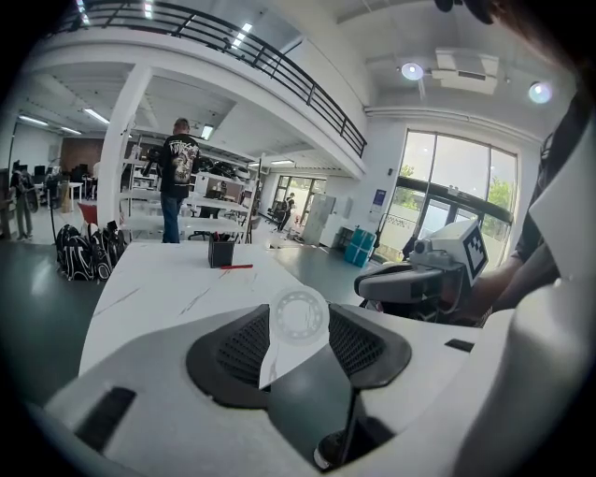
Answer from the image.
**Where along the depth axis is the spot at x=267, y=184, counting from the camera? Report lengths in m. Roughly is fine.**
6.1 meters

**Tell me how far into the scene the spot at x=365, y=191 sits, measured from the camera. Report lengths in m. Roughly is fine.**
4.1 meters

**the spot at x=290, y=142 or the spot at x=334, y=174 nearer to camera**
the spot at x=290, y=142

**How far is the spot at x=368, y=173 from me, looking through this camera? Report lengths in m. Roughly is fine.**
4.0 meters

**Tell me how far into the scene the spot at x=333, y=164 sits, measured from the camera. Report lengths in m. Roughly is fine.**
4.3 meters

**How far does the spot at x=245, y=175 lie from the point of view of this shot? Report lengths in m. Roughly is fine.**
2.1 meters

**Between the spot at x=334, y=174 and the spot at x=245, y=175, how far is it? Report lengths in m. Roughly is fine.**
3.7 meters

